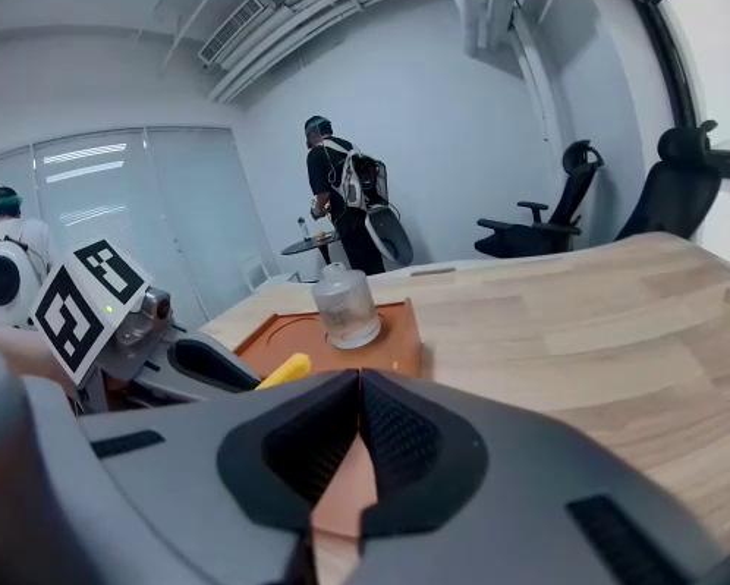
[request] From the camera's point of view, which is nearer: the surface at (x=471, y=276) or the surface at (x=424, y=197)?
[reply] surface at (x=471, y=276)
[request] Taking depth into account, what's the distance between the surface at (x=336, y=156) and the surface at (x=427, y=142), in m? Number only.
[reply] 0.89
[request] Let me know the depth of the surface at (x=282, y=120). (Unit: m) Number only.
[reply] 1.90
[request] Compute the depth of the surface at (x=411, y=192) in camera coordinates. (Unit: m) Number only.
[reply] 1.86
